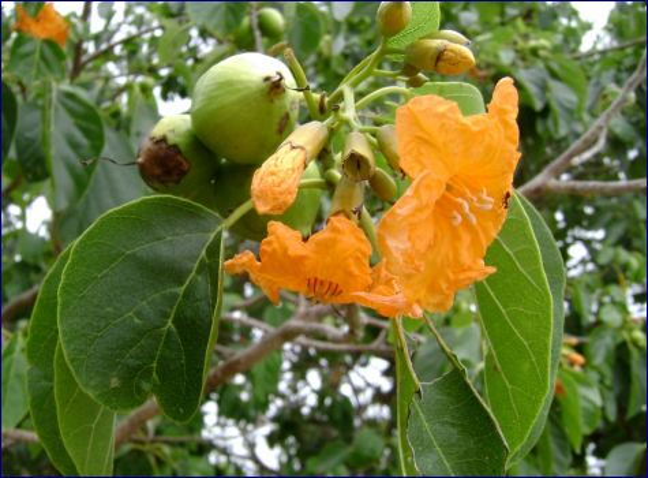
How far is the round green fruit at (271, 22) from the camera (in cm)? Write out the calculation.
Edge pixels: (271, 7), (271, 38)
Physical span ≈ 2.1 cm
Span in the image = 38 − 7 = 31 px
Focal length ≈ 720 px
Distance = focal length × physical span ÷ span in the image = 720 × 2.1 ÷ 31 = 48.8 cm
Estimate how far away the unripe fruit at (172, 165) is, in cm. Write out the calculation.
Edge pixels: (183, 114), (183, 197)
Physical span ≈ 2.3 cm
Span in the image = 197 − 114 = 83 px
Distance = focal length × physical span ÷ span in the image = 720 × 2.3 ÷ 83 = 20.0 cm
